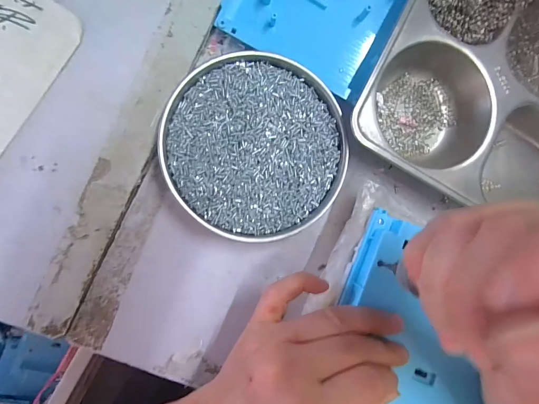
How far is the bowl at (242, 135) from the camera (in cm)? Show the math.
Endpoints: (252, 50), (252, 243)
Actual size ≈ 14.6 cm
Size in pixels = 243 − 50 = 193 px
Focal length ≈ 320 px
Depth = focal length × actual size / size in pixels = 320 × 14.6 / 193 = 24.2 cm
